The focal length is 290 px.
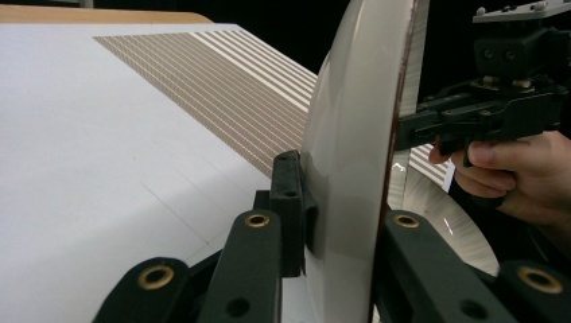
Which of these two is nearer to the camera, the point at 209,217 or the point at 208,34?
the point at 209,217

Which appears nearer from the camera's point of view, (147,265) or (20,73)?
(147,265)

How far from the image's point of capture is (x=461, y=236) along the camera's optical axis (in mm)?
259

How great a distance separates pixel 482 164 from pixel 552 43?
0.286ft

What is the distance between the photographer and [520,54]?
7.67 inches

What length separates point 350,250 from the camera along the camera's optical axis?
7.1cm

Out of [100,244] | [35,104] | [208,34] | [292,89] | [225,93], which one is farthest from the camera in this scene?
[208,34]

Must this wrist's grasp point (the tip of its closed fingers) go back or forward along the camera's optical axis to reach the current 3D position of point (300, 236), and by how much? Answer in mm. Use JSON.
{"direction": "back", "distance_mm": 32}

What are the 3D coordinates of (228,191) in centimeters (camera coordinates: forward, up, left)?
(25.1, -2.6, 4.8)

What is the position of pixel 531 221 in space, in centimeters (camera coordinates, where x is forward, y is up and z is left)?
(25.7, -5.4, -21.9)

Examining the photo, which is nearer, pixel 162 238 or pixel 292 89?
pixel 162 238

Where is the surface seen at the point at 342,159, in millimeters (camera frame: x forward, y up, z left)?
(68, 0, -14)

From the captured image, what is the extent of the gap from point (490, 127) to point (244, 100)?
0.266 meters

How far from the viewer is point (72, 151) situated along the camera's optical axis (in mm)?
224

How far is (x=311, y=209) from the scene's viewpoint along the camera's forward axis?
8.2 cm

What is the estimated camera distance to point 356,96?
0.066 meters

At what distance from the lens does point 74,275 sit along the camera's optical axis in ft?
0.536

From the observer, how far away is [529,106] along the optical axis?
0.194 meters

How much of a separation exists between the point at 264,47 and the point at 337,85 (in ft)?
1.693

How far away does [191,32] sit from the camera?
1.557 feet

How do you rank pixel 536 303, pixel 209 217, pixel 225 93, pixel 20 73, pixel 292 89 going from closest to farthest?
pixel 536 303
pixel 209 217
pixel 20 73
pixel 225 93
pixel 292 89

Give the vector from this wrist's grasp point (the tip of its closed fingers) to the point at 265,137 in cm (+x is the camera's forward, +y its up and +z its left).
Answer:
(21.6, 3.3, 3.1)

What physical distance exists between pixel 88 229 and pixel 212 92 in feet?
0.724

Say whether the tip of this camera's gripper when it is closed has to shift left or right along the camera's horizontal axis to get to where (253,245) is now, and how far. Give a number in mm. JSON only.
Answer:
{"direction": "left", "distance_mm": 17}

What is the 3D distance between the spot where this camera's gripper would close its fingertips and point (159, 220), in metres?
0.143

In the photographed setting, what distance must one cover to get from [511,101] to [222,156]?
231 millimetres

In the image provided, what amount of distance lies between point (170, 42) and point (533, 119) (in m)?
0.429
